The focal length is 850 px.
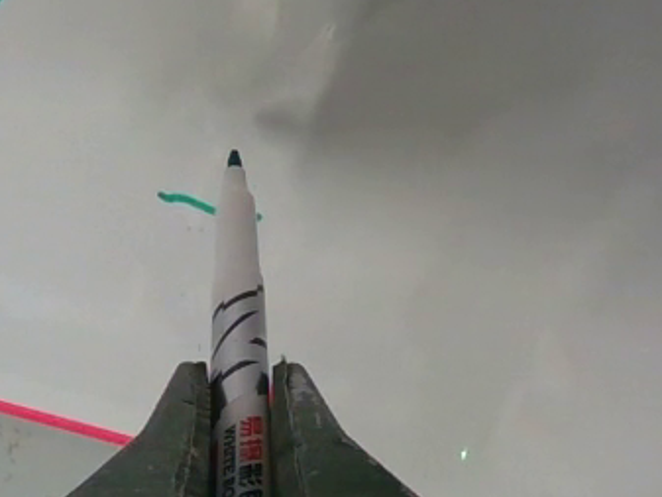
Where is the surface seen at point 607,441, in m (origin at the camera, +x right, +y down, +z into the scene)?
(0.082, 0.058, 0.258)

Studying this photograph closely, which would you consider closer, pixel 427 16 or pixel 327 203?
pixel 427 16

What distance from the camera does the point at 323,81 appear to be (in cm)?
18.9

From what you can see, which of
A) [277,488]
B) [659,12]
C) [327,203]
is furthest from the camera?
[327,203]

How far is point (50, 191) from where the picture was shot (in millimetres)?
211

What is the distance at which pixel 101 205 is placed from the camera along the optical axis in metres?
0.213

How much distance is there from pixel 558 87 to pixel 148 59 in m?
0.089

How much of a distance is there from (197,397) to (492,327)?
129 millimetres

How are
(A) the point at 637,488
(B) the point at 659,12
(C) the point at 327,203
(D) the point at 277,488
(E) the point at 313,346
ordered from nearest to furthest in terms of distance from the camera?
(D) the point at 277,488
(B) the point at 659,12
(C) the point at 327,203
(E) the point at 313,346
(A) the point at 637,488

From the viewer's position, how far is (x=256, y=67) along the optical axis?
187mm

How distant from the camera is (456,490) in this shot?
28.0 cm

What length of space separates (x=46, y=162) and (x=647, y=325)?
0.160 meters

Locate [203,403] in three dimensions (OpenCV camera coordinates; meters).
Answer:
(-0.018, 0.022, 0.116)

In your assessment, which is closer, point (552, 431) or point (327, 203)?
point (327, 203)

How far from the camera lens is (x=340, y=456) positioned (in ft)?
0.323

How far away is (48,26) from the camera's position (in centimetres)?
18.3

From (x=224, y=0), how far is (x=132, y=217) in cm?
6.4

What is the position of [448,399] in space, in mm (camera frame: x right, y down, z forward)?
(34, 45, 251)

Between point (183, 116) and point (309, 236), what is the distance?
0.045m

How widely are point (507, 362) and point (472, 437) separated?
35 millimetres

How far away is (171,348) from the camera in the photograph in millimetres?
246

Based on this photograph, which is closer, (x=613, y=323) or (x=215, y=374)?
(x=215, y=374)

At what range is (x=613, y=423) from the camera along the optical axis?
253mm
